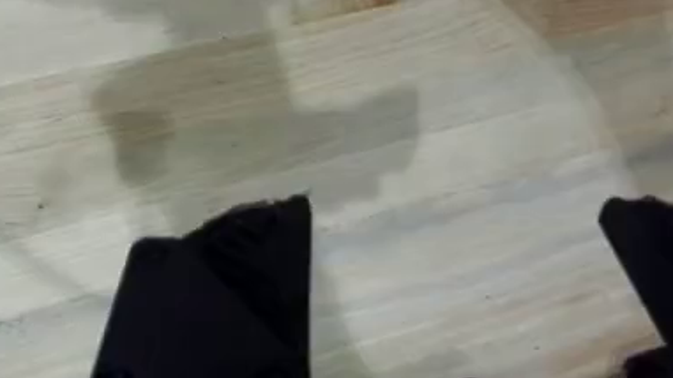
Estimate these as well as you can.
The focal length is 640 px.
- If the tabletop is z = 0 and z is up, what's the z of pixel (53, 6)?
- Approx. 0 cm.
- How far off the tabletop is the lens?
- Approx. 41 cm.
